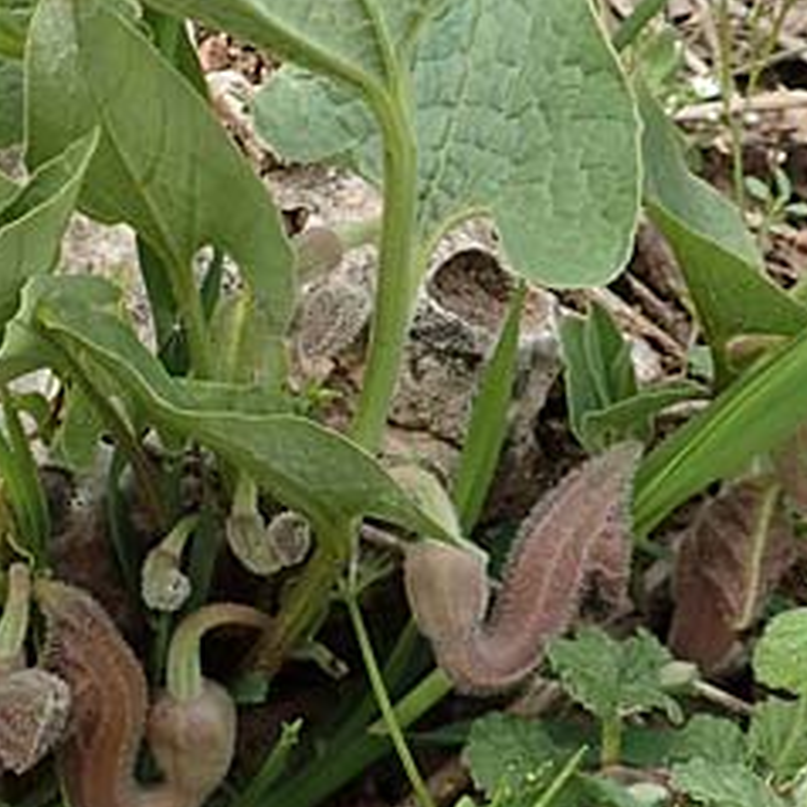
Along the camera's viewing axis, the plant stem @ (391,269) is 17 inches out.
